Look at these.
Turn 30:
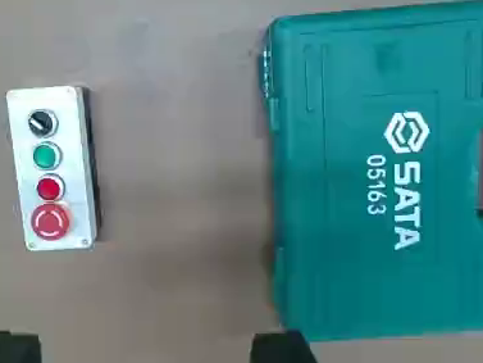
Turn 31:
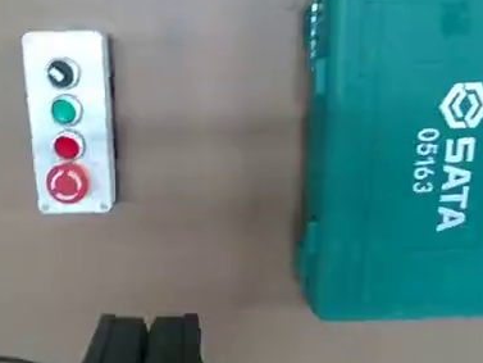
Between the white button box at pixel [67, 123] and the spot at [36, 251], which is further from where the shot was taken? spot at [36, 251]
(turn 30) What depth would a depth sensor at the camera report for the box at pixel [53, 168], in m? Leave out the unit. 0.487
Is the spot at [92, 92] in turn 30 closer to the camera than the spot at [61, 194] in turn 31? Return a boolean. False
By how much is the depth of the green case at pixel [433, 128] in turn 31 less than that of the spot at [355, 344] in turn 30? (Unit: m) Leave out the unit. 0.157
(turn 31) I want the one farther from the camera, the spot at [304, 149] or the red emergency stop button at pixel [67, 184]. spot at [304, 149]
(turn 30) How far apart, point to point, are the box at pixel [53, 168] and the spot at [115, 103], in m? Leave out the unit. 0.110
